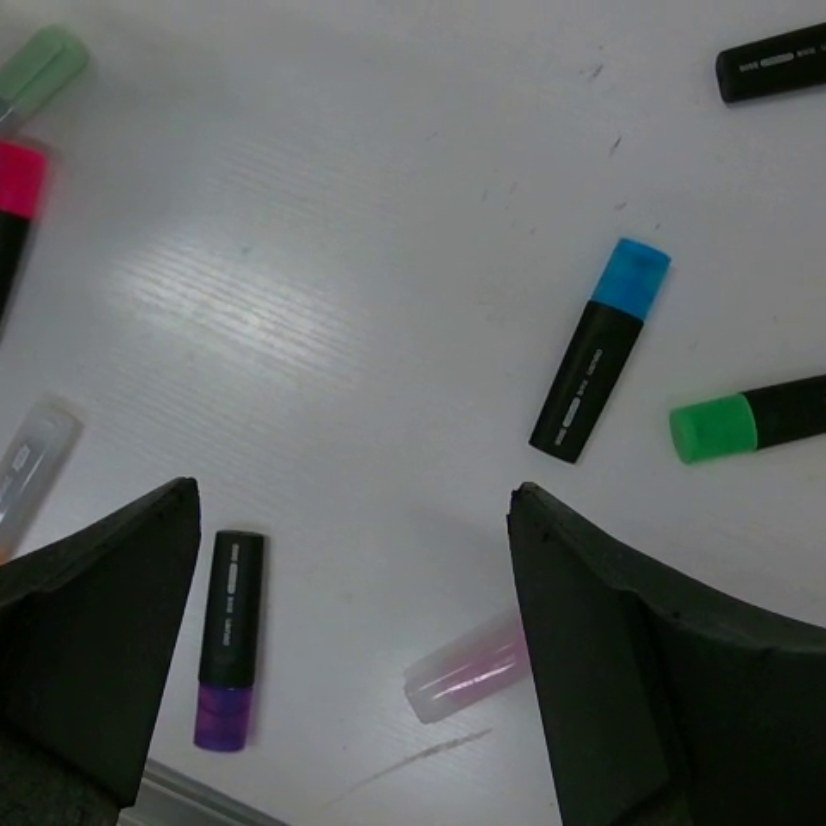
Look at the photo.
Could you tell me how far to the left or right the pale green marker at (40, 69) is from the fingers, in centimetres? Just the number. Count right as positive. -16.2
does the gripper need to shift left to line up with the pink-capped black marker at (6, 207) Yep.
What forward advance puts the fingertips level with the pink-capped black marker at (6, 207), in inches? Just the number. 8.0
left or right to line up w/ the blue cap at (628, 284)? right
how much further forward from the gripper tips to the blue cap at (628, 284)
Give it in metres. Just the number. 0.159
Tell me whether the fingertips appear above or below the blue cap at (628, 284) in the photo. Below.
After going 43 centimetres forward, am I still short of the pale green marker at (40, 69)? Nope.
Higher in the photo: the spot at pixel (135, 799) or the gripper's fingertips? The gripper's fingertips.
